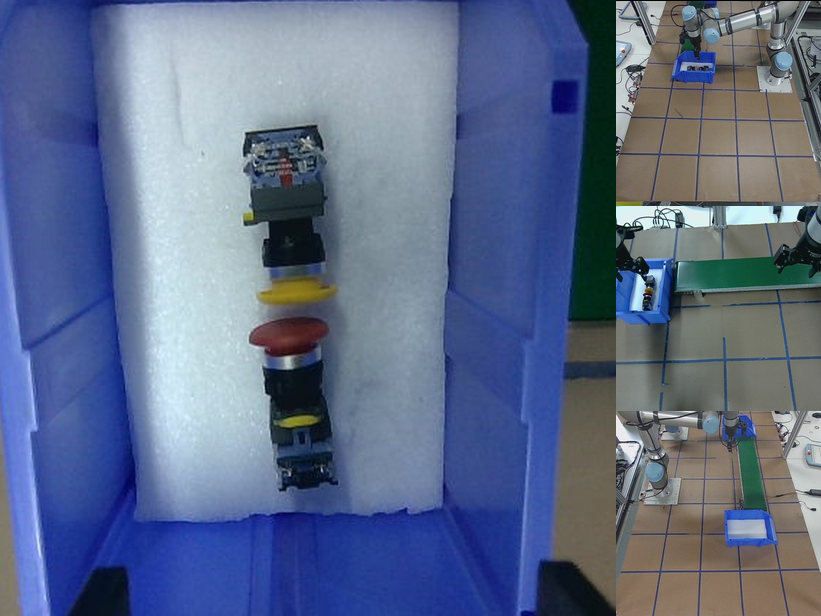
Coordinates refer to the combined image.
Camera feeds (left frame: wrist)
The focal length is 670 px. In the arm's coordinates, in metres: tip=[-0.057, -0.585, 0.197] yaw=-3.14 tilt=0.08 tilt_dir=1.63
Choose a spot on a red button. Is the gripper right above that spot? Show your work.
Red button: pixel (296, 404)
Spot straight below the gripper: (303, 401)
Offset right in the image ≈ -0.004 m
Offset up in the image ≈ -0.002 m
Image right, in the arm's axes = (cos(yaw), sin(yaw)) = (cos(-3.14), sin(-3.14)) = (-1.000, -0.002)
Image up, in the arm's axes = (-sin(yaw), cos(yaw)) = (0.002, -1.000)
Move = offset right × image right + offset up × image up = -0.004 × (-1.000, -0.002) + (-0.002) × (0.002, -1.000) = (0.004, 0.002) m
Goal = tip + move = (-0.057, -0.585) + (0.004, 0.002) = (-0.053, -0.583) m
Length of the move = √(0.004² + 0.002²) = 0.004 m
Lined up (within 0.02 m)? 0.004 < 0.02, so yes
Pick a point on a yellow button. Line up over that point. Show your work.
Yellow button: pixel (287, 224)
Spot straight below the gripper: (303, 401)
Offset right in the image ≈ -0.006 m
Offset up in the image ≈ 0.082 m
Image right, in the arm's axes = (cos(yaw), sin(yaw)) = (cos(-3.14), sin(-3.14)) = (-1.000, -0.002)
Image up, in the arm's axes = (-sin(yaw), cos(yaw)) = (0.002, -1.000)
Move = offset right × image right + offset up × image up = -0.006 × (-1.000, -0.002) + 0.082 × (0.002, -1.000) = (0.006, -0.082) m
Goal = tip + move = (-0.057, -0.585) + (0.006, -0.082) = (-0.051, -0.667) m
Length of the move = √(0.006² + (-0.082)²) = 0.082 m
Lined up before the move (within 0.02 m)? 0.082 ≥ 0.02, so no
